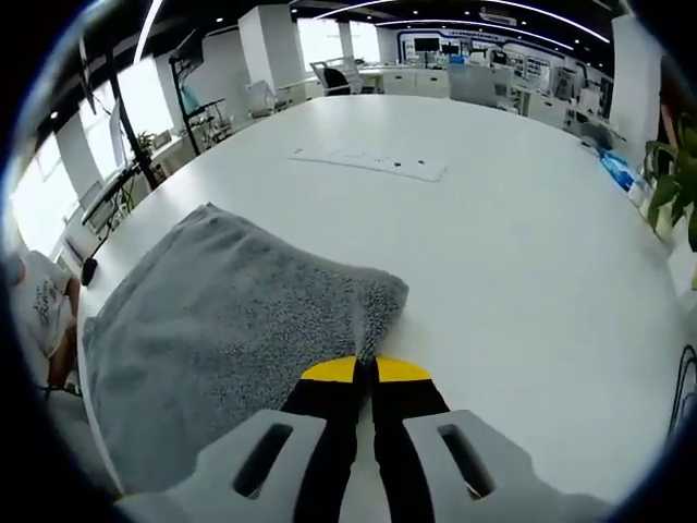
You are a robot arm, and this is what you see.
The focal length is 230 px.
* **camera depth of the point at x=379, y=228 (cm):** 21
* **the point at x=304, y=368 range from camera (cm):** 12
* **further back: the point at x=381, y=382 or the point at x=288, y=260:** point at x=288, y=260
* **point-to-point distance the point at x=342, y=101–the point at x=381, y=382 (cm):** 88
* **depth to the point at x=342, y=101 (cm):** 71
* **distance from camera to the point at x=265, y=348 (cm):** 12
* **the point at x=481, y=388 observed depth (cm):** 11
